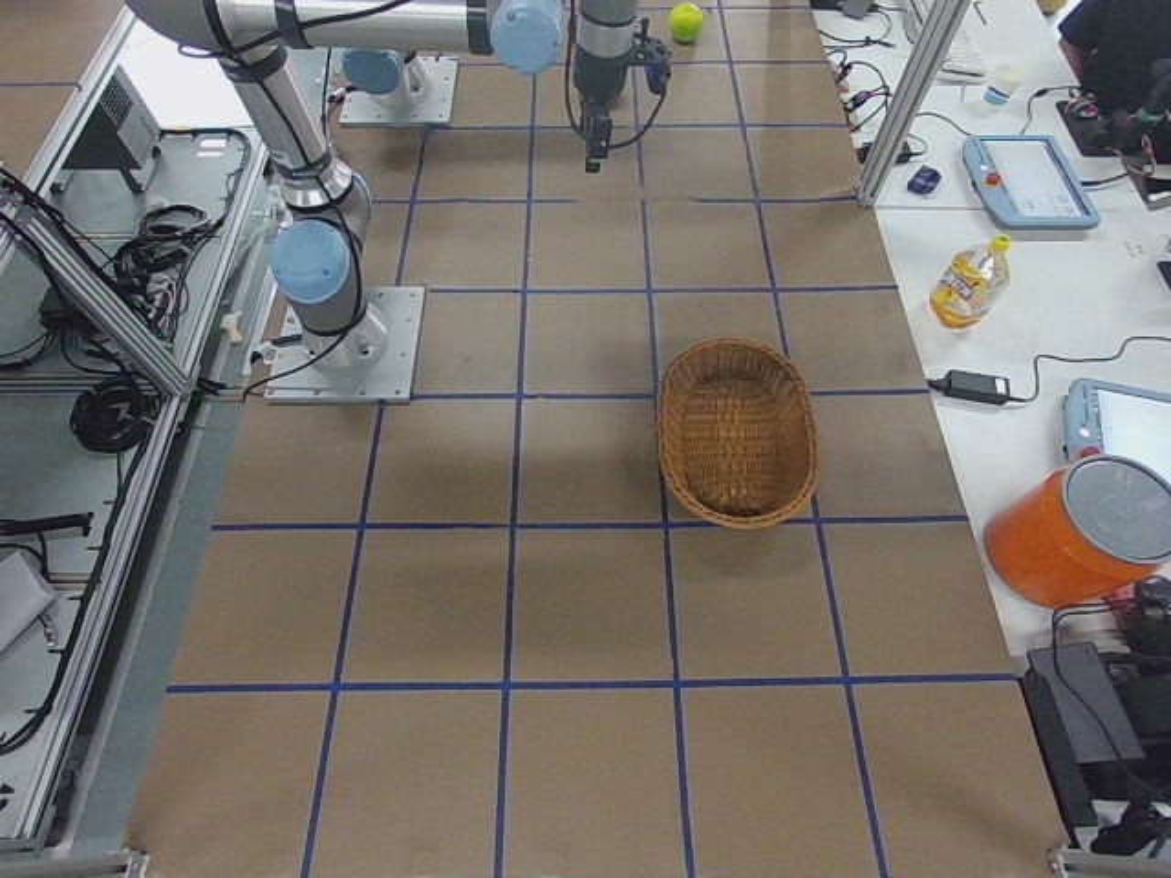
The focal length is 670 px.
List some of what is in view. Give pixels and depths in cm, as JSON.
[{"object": "orange juice bottle", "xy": [974, 282], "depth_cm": 126.0}, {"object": "black power adapter", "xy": [976, 386], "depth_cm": 125.4}, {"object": "white paper cup", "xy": [1009, 79], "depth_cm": 163.9}, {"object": "orange bucket grey lid", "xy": [1089, 529], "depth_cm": 91.7}, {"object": "dark blue checked pouch", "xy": [926, 178], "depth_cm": 152.4}, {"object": "aluminium frame post", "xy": [937, 42], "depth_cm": 110.7}]
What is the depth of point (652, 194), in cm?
143.6
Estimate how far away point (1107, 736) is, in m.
0.892
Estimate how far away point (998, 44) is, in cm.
182.7
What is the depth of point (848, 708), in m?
0.927
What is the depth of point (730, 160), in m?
1.478
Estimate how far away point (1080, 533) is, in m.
0.919
